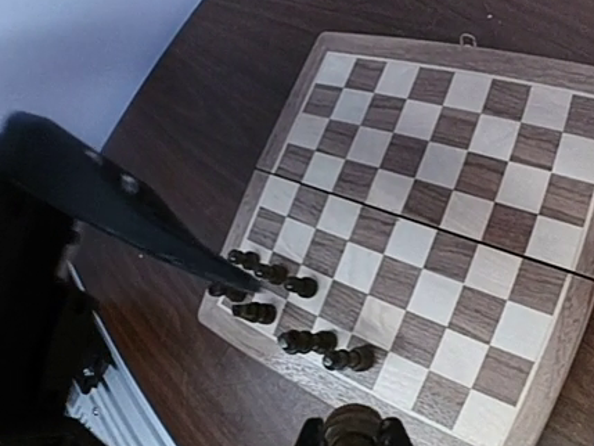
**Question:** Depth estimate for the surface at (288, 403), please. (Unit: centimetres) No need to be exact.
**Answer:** About 36 centimetres.

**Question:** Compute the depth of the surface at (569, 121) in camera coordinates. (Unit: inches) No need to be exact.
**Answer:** About 11 inches.

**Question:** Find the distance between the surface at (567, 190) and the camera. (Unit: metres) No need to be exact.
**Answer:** About 0.26 metres.

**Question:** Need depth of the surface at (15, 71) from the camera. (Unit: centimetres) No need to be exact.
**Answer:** About 52 centimetres.

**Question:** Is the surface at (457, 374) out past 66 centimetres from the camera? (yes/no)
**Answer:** No.

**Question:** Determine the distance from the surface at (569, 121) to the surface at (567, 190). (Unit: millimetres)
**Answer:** About 49 millimetres.

